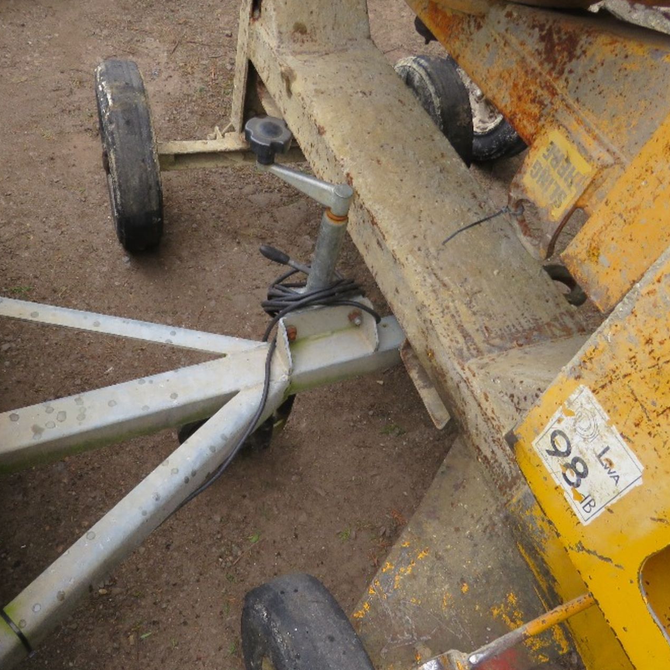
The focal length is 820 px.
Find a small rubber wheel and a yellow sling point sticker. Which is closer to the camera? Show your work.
Small rubber wheel: at (128, 155), depth ≈ 183.5 cm
Yellow sling point sticker: at (556, 175), depth ≈ 121.4 cm
Comparison: 121.4 < 183.5
Answer: yellow sling point sticker
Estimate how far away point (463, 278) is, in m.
1.354
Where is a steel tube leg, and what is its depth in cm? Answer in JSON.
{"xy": [99, 551], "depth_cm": 121.7}
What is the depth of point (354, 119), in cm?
159.3
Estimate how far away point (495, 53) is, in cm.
139.7
